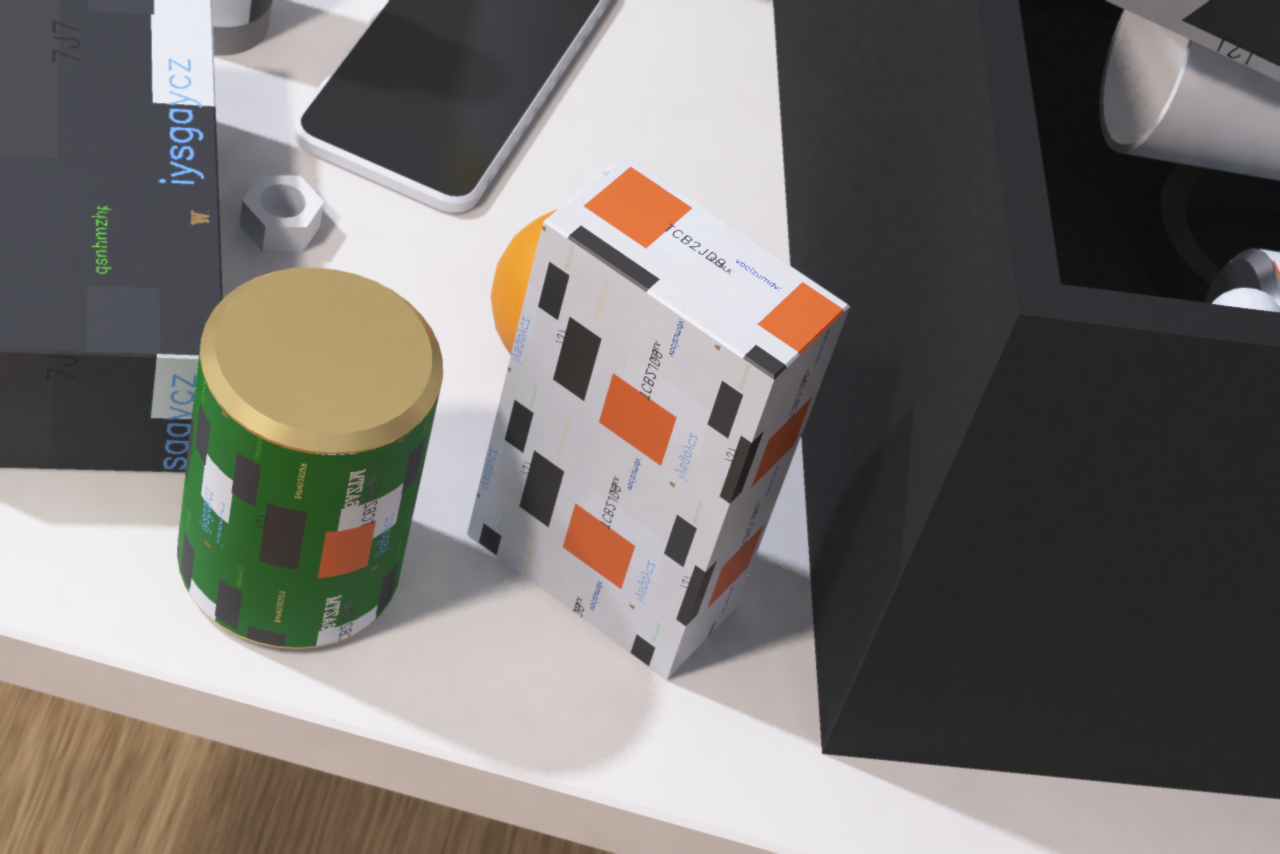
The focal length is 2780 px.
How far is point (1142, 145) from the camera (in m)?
0.95
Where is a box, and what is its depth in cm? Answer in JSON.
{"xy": [650, 412], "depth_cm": 85.1}
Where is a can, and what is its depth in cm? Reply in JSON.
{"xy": [305, 455], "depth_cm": 82.4}
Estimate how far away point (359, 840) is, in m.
1.69
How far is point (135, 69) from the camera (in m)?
0.97
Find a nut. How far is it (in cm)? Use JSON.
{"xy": [283, 199], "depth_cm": 102.3}
